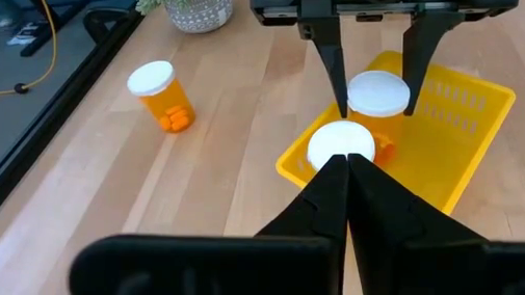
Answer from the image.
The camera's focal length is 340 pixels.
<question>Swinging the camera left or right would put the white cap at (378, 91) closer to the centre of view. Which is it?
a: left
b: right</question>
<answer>b</answer>
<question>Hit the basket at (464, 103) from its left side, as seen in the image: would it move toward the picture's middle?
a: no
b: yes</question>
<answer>a</answer>
